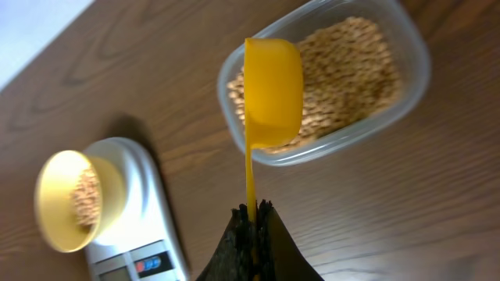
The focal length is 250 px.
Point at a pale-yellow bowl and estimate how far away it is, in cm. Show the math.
Position in the image: (68, 237)
Edges: (38, 224), (112, 166)
Apparent size = √((112 − 38)² + (224 − 166)²) = 94 px
Actual size ≈ 12.1 cm
Distance = focal length × actual size / apparent size = 250 × 12.1 / 94 = 32.2 cm
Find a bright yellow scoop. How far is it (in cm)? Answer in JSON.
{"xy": [273, 83], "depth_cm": 12.1}
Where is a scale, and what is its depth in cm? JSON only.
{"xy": [134, 253], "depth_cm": 33.3}
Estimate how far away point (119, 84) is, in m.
0.40
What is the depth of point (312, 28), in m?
0.23
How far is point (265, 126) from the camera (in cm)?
12.1
